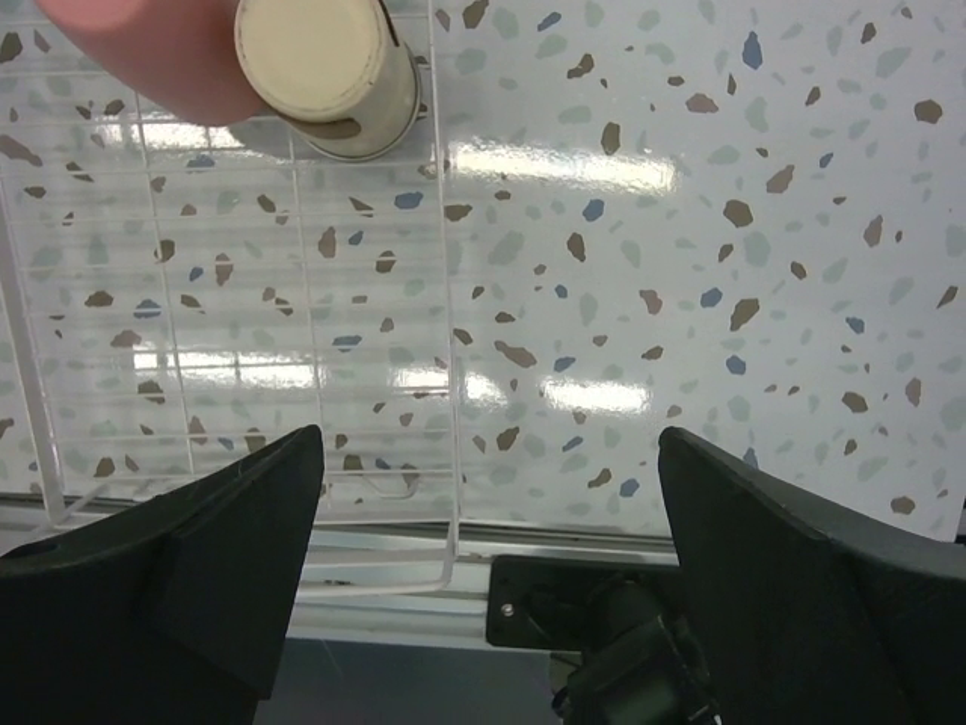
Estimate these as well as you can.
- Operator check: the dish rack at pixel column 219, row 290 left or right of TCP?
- Left for the dish rack.
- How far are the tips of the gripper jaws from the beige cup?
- Close to 0.190 m.
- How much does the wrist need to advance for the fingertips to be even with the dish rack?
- Approximately 0.212 m.
